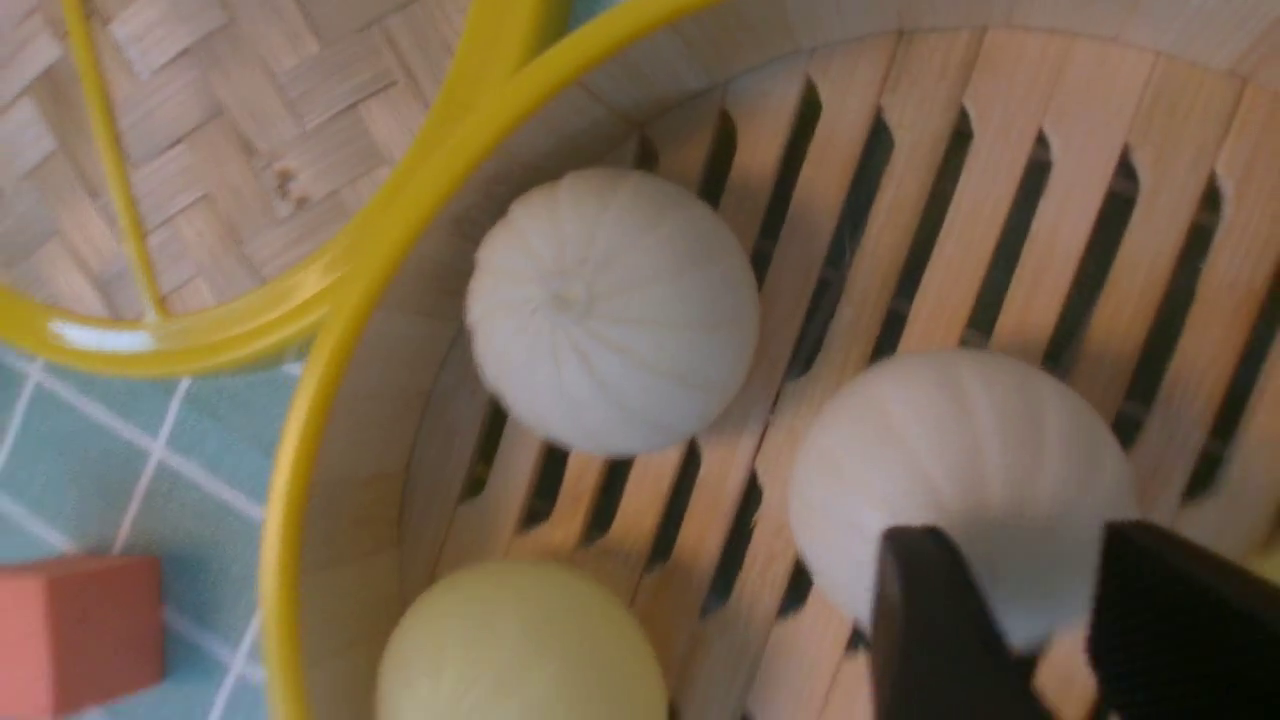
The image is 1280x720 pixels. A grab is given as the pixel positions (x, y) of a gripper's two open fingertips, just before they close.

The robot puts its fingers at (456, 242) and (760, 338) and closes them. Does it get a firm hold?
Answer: No

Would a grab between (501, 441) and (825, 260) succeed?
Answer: Yes

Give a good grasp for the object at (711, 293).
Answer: [[512, 493], [788, 138]]

